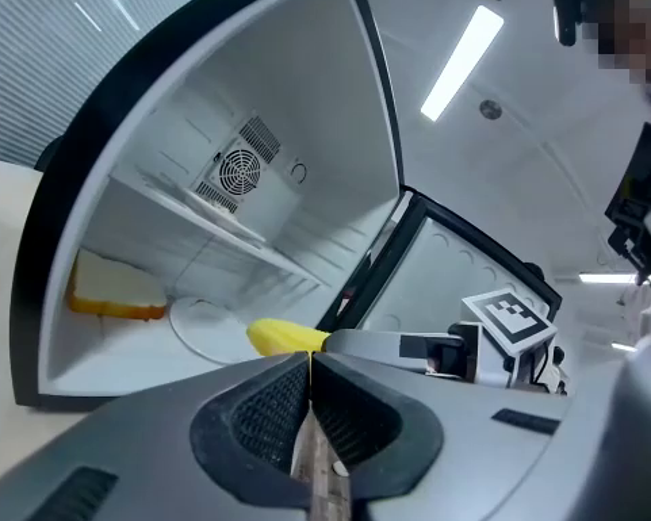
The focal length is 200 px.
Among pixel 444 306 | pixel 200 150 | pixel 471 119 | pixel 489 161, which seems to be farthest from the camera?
pixel 489 161

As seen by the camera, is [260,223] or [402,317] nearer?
[402,317]

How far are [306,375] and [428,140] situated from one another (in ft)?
11.03

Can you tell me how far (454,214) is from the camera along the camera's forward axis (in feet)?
1.19

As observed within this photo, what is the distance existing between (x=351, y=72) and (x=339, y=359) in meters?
0.28

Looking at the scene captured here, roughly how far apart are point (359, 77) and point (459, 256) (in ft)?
1.12

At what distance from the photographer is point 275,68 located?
21.0cm

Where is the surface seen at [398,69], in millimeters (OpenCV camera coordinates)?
(914, -2217, 1791)

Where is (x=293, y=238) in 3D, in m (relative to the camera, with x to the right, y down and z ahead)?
(-0.072, -0.048, 0.448)

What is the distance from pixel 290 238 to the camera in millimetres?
451

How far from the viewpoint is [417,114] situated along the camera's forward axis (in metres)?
2.26

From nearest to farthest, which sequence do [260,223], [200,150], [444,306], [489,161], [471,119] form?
1. [200,150]
2. [444,306]
3. [260,223]
4. [471,119]
5. [489,161]

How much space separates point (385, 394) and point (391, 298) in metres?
0.31

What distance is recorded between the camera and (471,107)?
5.720 feet

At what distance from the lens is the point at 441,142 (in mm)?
2431

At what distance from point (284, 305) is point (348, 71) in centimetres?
39.9

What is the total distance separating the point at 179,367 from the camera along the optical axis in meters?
0.19

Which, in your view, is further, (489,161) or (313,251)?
(489,161)

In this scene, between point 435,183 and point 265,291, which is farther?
point 435,183

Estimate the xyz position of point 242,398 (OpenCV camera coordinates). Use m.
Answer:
(-0.028, 0.049, 0.061)

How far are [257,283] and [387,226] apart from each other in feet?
1.00

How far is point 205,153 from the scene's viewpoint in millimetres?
260

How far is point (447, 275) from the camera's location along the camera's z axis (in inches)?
14.02
